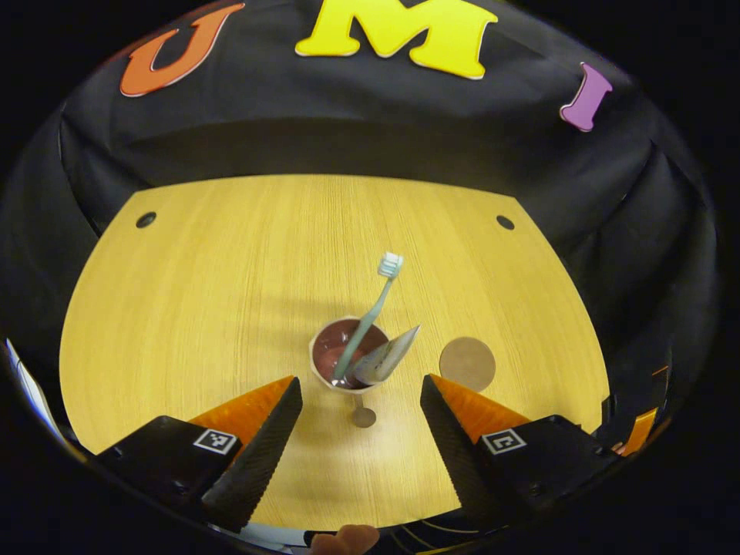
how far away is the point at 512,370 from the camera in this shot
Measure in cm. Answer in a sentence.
The distance from the camera to the point at 512,370 is 30.4 centimetres.
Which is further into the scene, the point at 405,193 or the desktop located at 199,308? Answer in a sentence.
In this photo, of the point at 405,193 and the desktop located at 199,308, the more distant one is the point at 405,193.
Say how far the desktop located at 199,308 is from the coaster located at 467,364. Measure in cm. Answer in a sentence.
Taking depth into account, the desktop located at 199,308 and the coaster located at 467,364 are 39.1 centimetres apart.
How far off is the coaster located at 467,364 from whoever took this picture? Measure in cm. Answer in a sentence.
The coaster located at 467,364 is at a depth of 30.3 centimetres.
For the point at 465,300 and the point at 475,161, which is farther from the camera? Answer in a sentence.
Of the point at 465,300 and the point at 475,161, the one farther from the camera is the point at 475,161.
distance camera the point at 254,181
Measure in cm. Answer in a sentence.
Seen from the camera, the point at 254,181 lies at a depth of 48.5 centimetres.
